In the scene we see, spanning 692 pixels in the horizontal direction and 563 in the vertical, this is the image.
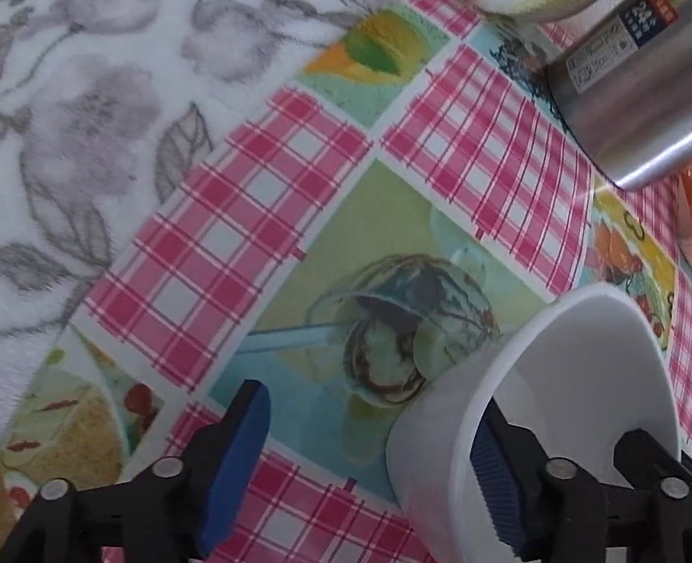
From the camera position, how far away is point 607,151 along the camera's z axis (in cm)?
23.2

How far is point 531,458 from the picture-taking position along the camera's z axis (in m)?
0.078

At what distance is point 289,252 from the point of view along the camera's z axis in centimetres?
14.6

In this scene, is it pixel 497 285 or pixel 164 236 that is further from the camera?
pixel 497 285

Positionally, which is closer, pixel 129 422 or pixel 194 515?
pixel 194 515

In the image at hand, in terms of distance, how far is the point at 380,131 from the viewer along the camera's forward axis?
0.175 metres

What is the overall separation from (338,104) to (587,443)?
18.6cm

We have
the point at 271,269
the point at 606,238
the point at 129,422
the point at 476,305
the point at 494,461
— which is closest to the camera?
the point at 494,461

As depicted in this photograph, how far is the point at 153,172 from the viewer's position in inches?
5.31

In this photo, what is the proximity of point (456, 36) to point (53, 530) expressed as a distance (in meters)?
0.295

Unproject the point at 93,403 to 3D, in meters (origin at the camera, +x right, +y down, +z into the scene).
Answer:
(-0.081, 0.039, 0.109)

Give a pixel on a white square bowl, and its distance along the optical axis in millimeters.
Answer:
(566, 378), 146 millimeters

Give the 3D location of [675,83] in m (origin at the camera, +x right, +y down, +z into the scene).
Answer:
(0.202, -0.123, 0.167)

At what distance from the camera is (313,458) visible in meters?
0.129

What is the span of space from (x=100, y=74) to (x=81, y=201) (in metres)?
0.063

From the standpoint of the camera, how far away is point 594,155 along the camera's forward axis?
240 mm

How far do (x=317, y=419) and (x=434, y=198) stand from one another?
0.106 meters

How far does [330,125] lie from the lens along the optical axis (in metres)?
0.166
